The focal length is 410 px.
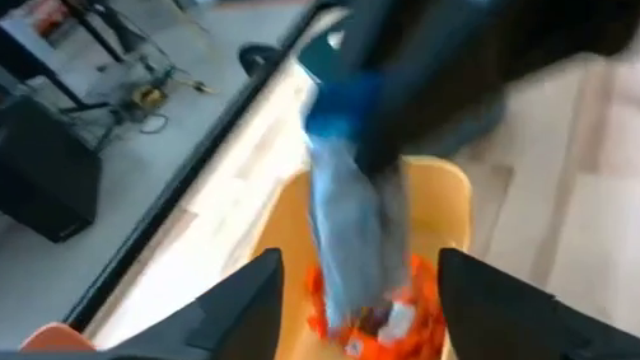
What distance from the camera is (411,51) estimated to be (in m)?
0.088

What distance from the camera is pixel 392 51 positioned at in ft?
0.331

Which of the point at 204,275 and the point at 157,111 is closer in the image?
the point at 204,275

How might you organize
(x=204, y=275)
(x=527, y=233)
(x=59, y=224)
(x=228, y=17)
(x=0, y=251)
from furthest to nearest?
(x=228, y=17), (x=0, y=251), (x=59, y=224), (x=204, y=275), (x=527, y=233)

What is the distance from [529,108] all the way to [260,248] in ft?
0.875

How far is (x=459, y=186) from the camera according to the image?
257 mm

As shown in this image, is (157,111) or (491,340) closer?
(491,340)

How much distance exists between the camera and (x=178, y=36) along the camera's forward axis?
3.601 m

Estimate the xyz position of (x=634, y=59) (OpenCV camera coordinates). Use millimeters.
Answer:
(271, -104, 352)

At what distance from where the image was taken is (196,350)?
5.7 centimetres

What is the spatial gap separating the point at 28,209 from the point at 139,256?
1.987 meters

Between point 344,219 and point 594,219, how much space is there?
263mm

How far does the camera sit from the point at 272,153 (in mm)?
489

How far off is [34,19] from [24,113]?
59.55 inches

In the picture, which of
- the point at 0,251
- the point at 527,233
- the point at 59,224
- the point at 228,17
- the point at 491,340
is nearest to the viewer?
the point at 491,340

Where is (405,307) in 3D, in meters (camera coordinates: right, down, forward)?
(0.053, 0.079, 0.251)

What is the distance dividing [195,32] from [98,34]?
0.751 metres

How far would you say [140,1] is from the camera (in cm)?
476.1

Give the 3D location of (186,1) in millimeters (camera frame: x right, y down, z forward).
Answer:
(-1317, -1754, 4117)

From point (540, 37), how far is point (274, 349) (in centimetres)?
9.8

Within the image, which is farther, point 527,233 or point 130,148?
point 130,148

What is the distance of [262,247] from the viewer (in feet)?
0.972

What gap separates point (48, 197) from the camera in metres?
2.024
